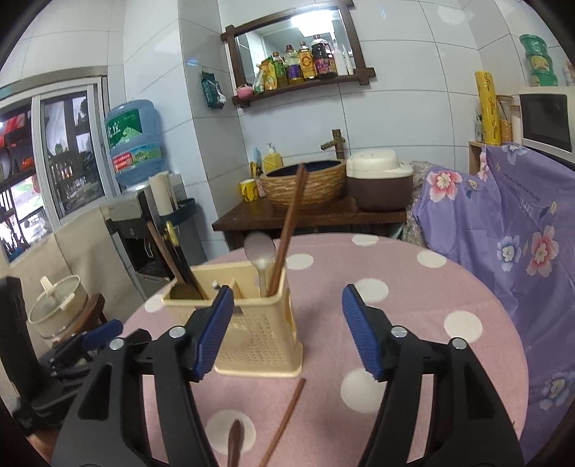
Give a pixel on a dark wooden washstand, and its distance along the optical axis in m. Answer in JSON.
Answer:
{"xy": [309, 216], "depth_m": 0.787}

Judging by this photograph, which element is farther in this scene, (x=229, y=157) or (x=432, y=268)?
(x=229, y=157)

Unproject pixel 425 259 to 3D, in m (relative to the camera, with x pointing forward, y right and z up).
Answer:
(0.417, 0.302, -0.062)

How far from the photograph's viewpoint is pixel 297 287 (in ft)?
1.44

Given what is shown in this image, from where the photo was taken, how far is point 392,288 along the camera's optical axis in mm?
372

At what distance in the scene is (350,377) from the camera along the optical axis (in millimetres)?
235

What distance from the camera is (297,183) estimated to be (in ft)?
0.75

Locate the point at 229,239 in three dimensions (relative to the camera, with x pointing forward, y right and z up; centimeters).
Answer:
(104.4, -28.6, -3.8)

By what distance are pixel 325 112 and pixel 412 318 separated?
3.408ft

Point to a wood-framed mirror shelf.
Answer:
[299,86]

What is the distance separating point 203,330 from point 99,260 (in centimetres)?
113.8

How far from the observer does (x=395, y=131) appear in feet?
3.09

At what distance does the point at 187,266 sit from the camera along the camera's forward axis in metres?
0.27

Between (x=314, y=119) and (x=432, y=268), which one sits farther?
(x=314, y=119)

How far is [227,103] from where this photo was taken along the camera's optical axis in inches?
40.89

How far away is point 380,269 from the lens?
42.9 cm

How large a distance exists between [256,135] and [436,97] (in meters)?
1.02

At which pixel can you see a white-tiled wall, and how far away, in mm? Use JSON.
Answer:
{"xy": [413, 90], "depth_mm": 807}

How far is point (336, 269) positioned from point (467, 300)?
0.28 meters

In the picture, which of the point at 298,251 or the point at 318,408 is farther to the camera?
the point at 298,251
